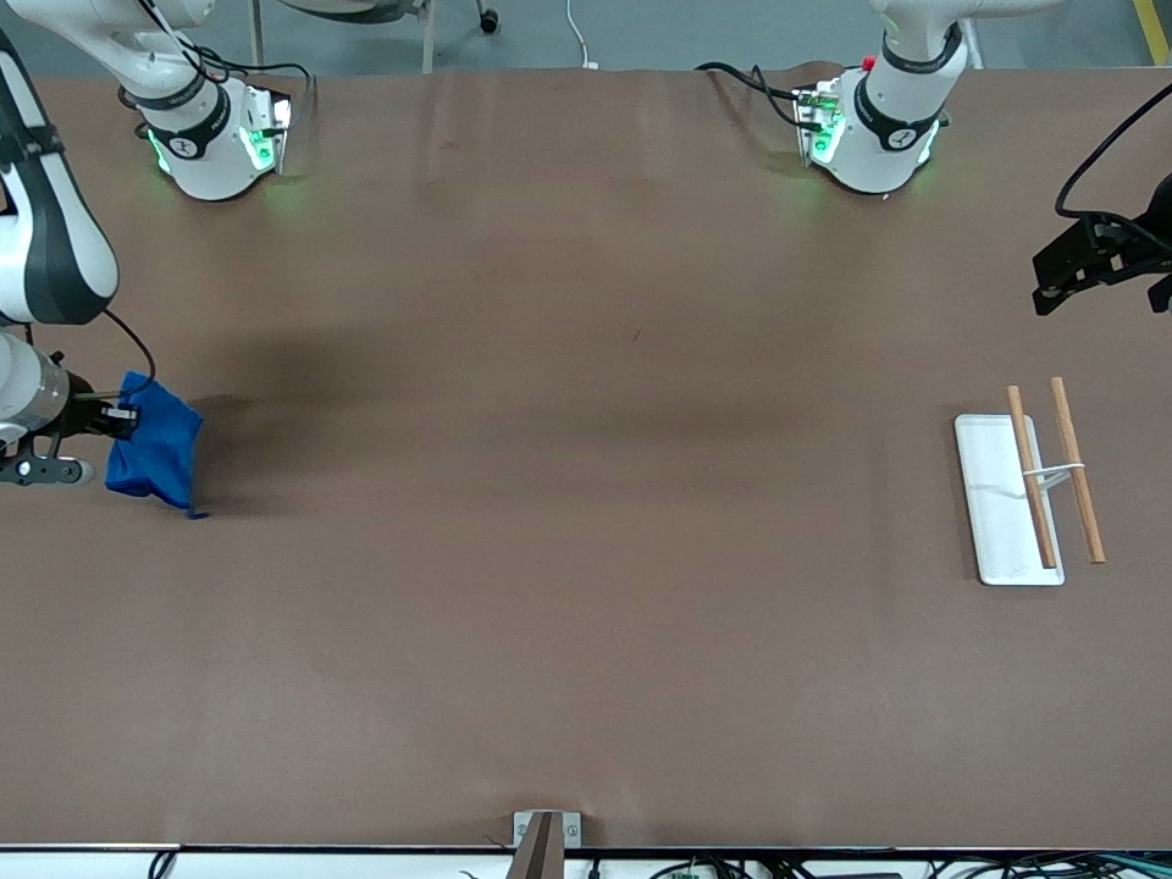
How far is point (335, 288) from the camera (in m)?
1.24
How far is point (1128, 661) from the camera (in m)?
1.02
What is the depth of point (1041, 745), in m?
0.99
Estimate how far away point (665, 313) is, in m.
1.21
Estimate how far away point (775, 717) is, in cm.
100.7
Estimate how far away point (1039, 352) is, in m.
1.18
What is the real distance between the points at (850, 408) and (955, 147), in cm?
51.6
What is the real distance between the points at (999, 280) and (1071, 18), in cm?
190.9
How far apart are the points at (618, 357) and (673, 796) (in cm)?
60.2
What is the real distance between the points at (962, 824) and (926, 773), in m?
0.07
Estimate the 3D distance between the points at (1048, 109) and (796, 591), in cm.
95.5
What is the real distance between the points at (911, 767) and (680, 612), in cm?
33.2
